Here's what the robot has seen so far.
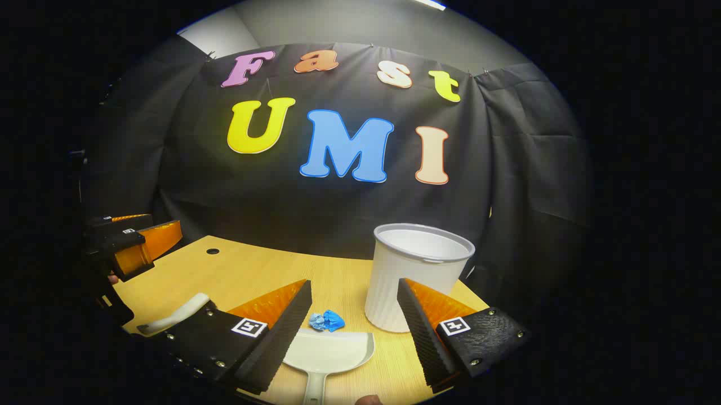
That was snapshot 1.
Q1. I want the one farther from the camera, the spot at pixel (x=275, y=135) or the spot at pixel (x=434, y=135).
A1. spot at pixel (x=434, y=135)

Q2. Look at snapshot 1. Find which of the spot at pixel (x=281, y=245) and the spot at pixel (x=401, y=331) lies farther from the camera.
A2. spot at pixel (x=281, y=245)

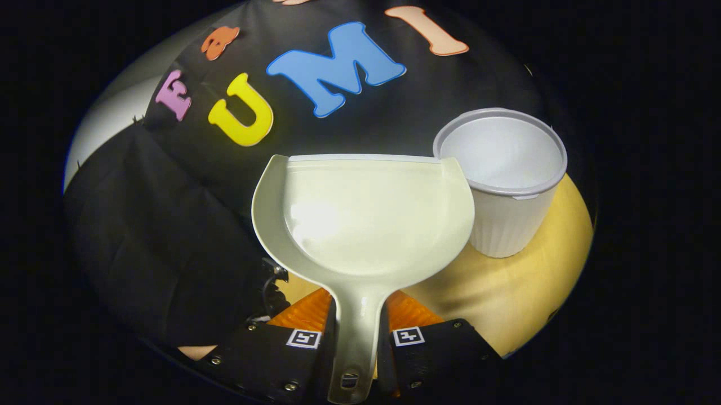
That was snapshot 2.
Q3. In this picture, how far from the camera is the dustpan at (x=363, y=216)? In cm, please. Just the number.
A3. 15.9

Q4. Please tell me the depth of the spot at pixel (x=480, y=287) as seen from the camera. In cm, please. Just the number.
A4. 28.4

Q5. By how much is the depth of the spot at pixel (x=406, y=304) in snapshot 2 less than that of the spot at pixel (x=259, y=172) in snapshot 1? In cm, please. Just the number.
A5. 52.4

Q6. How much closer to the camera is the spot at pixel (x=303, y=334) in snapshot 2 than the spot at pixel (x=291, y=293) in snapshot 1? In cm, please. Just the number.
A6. 4.8

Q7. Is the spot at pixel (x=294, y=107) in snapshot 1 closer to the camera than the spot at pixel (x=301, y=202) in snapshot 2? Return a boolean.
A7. False

